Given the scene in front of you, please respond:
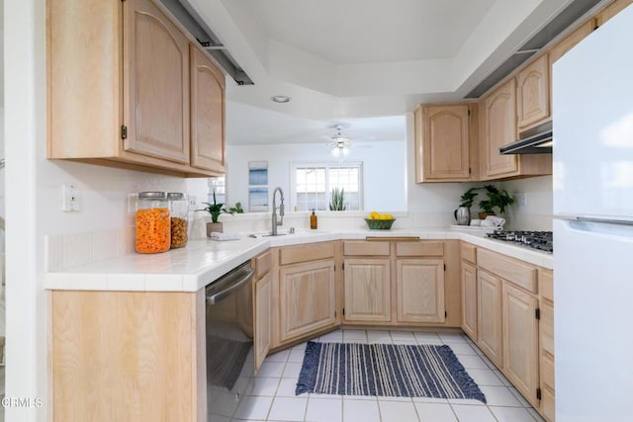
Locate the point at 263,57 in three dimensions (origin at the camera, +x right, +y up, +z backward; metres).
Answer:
(-0.35, 1.02, -2.12)

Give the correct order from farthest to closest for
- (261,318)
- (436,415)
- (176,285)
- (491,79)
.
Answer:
1. (491,79)
2. (261,318)
3. (436,415)
4. (176,285)

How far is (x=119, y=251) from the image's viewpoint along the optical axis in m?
1.49

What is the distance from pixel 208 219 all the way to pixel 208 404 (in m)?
1.50

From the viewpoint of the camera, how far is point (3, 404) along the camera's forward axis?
1180mm

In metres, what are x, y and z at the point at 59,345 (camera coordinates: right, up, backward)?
(-0.88, -0.46, -1.09)

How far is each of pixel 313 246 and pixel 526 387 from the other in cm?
153

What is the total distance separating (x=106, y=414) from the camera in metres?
1.06

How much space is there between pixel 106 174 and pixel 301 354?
173 cm

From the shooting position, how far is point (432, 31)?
2.18 metres

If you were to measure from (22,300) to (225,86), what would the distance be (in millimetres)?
1631

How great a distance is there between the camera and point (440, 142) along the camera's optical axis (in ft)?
9.23

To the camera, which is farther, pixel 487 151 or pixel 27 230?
pixel 487 151

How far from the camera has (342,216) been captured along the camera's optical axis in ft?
10.4

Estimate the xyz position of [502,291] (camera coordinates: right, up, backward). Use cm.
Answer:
(111, -48, -189)

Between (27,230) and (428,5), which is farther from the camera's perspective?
(428,5)

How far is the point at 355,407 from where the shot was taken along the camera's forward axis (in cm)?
172

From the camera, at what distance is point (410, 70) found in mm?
2623

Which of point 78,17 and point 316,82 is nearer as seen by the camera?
point 78,17

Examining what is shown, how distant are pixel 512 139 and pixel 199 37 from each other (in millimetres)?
2137

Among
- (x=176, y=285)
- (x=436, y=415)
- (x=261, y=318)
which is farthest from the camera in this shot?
(x=261, y=318)

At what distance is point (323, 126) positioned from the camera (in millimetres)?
4910

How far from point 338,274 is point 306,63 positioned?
1.70 meters
